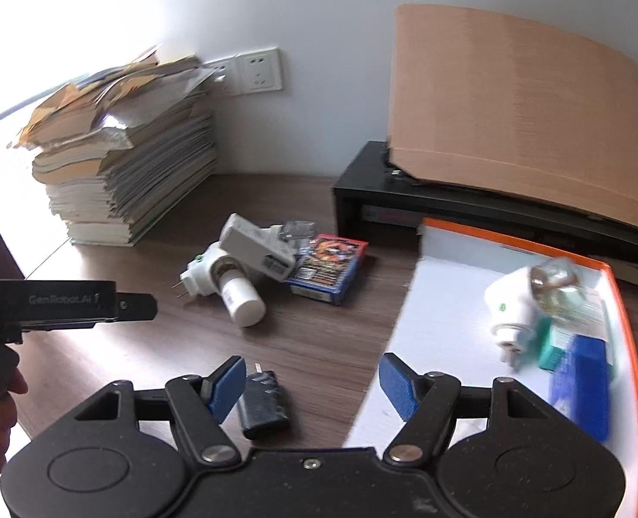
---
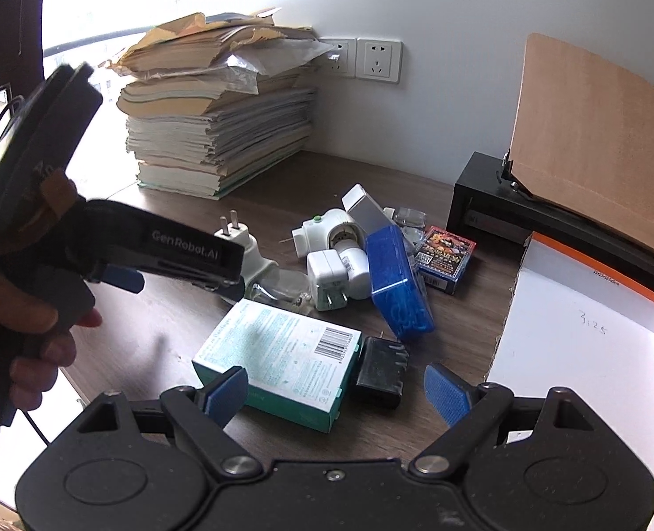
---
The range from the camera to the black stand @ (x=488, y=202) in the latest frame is 34 centimeters.
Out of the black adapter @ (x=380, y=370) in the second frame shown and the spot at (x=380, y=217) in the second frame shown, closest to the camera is the black adapter @ (x=380, y=370) in the second frame shown.
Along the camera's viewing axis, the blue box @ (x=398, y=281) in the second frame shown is 23 centimeters out.
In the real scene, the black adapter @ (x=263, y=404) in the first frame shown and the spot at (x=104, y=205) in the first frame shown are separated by 39 centimeters, point to point.
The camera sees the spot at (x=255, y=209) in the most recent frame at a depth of 44 centimeters.
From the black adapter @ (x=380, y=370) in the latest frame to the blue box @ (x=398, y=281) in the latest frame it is 6 centimeters.
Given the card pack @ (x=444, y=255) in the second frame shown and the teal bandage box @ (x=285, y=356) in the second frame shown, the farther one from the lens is the card pack.
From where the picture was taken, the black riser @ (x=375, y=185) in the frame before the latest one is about 35 centimeters away.
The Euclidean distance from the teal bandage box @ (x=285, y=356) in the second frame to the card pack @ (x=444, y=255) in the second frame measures 21 centimeters.
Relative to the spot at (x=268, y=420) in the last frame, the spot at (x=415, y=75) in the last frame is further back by 29 centimeters.
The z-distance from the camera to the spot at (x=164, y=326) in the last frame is 26 centimeters.
